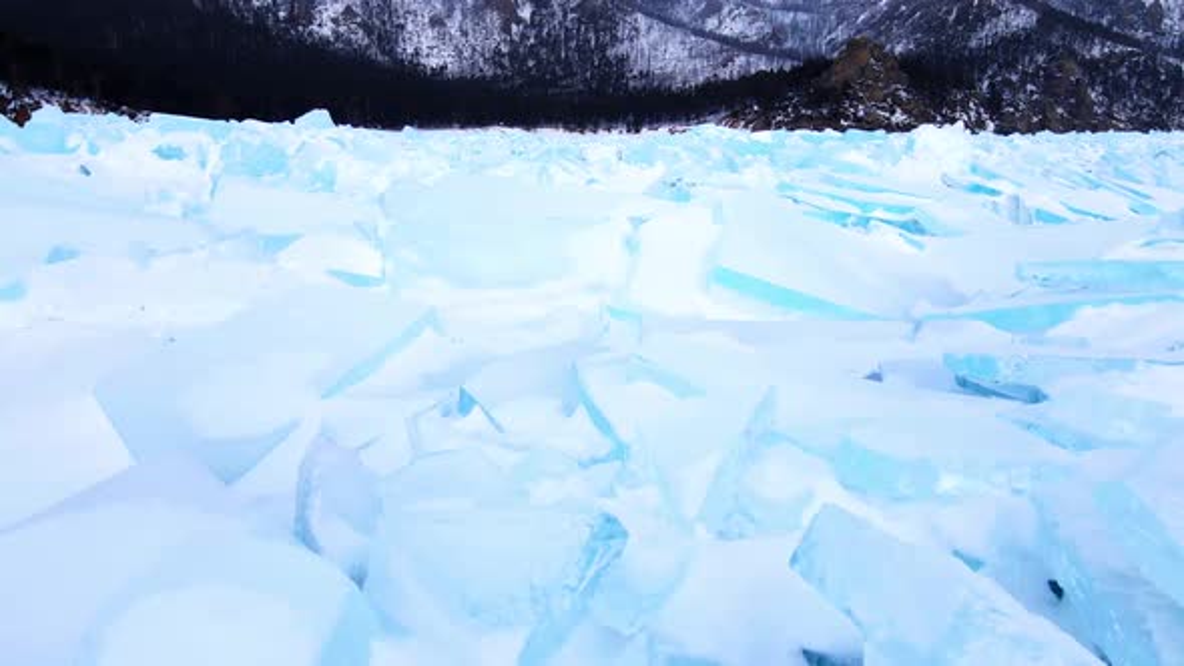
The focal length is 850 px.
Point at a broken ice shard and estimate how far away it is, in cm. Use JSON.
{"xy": [251, 376], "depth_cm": 285.7}
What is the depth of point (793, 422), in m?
2.382
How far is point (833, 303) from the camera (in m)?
3.711
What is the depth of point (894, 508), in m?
2.174
